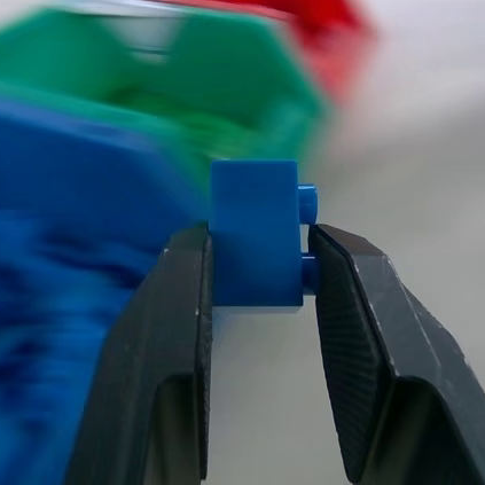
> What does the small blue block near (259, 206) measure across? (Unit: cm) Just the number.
1.8
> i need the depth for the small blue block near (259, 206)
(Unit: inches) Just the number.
3.7
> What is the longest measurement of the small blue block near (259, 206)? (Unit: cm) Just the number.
3.0
